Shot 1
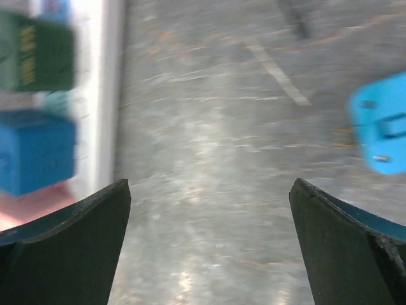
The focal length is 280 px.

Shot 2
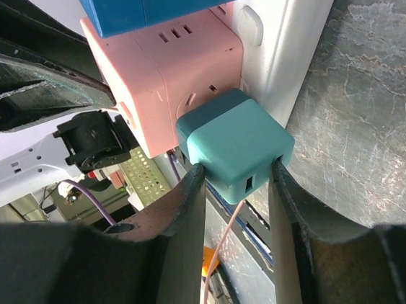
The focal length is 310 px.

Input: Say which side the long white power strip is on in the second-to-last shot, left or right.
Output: Left.
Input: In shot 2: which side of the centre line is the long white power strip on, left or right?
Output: Right.
